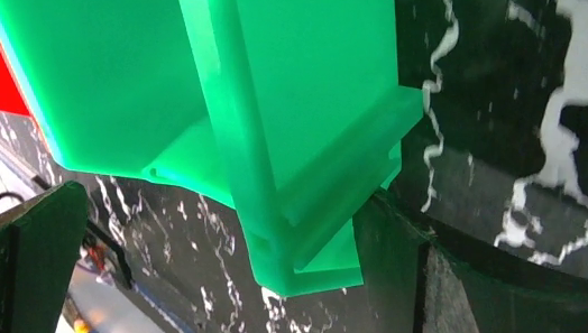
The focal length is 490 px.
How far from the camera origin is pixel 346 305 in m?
0.26

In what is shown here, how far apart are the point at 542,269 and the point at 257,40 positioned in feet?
0.22

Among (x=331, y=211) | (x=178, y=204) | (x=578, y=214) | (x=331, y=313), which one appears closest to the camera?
(x=331, y=211)

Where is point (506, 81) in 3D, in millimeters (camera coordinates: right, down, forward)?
(59, -24, 140)

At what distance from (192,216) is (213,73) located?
0.813 feet

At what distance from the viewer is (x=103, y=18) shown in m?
0.17

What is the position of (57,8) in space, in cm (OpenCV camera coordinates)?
(-8.3, -5.6, 16.0)

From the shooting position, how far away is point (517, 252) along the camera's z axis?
171 millimetres

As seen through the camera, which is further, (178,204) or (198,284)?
(198,284)

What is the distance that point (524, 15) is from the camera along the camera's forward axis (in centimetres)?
12.8

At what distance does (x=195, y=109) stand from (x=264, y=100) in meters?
0.11

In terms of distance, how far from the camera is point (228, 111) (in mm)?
100

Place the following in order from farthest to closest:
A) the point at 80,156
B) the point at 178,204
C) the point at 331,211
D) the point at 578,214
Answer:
the point at 178,204
the point at 80,156
the point at 578,214
the point at 331,211

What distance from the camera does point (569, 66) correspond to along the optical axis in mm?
128

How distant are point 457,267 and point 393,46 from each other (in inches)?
3.46

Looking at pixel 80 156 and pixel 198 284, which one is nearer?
pixel 80 156

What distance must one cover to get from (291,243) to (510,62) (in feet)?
0.26

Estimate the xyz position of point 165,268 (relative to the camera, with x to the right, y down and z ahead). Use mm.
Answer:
(-115, 90, 427)

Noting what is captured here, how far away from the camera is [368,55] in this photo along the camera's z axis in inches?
5.56

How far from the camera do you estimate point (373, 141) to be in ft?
0.46

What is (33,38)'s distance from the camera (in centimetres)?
15.6

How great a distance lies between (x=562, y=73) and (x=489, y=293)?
0.08 meters

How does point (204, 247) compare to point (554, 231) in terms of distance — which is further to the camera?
point (204, 247)
